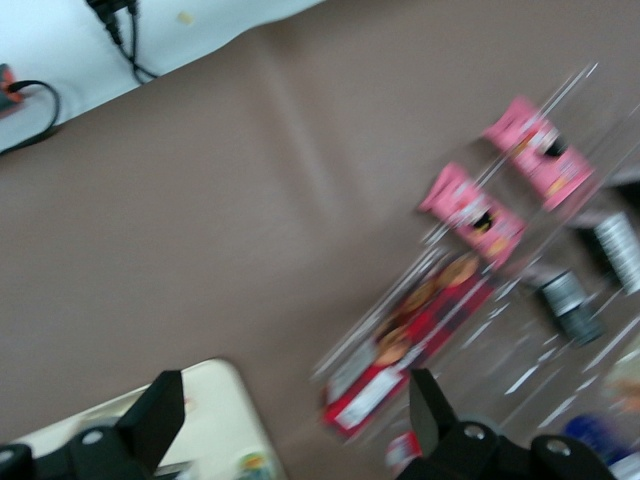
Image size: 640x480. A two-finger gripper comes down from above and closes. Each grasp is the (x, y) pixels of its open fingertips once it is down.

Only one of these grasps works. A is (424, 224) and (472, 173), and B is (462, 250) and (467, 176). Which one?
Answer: A

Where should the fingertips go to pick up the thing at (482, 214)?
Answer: [[431, 226], [495, 197]]

